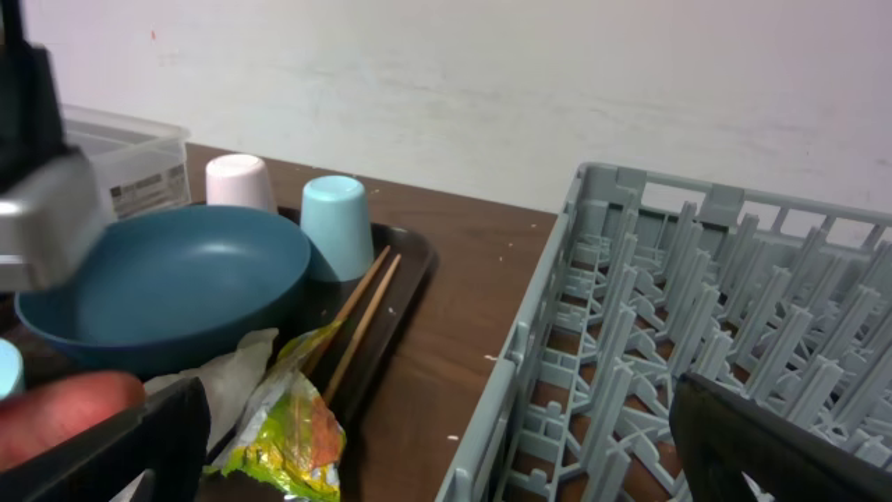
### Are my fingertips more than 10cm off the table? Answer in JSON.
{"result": true}

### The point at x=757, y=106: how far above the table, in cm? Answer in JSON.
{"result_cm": 17.0}

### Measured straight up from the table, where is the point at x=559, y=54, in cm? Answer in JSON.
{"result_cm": 19.8}

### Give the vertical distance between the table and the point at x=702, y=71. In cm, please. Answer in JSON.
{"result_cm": 19.8}

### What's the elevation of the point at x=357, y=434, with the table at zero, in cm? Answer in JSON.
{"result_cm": 0.0}

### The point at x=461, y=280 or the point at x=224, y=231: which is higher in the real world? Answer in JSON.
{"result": "point at x=224, y=231"}

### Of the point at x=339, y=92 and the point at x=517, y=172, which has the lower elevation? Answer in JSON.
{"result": "point at x=517, y=172"}

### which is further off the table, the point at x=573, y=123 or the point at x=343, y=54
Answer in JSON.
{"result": "point at x=343, y=54"}

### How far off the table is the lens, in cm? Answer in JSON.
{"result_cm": 24.9}

